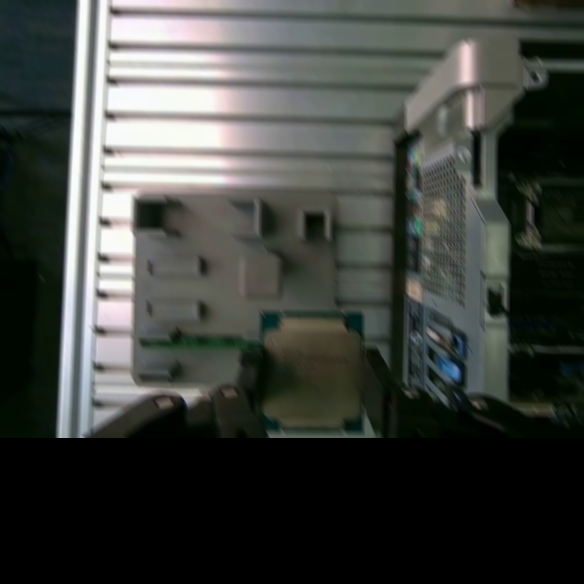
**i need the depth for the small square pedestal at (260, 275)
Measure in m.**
around 0.251 m

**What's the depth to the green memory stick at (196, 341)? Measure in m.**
around 0.372 m

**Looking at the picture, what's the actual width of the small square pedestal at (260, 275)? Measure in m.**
around 0.029 m

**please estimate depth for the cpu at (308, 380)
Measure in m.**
around 0.152 m

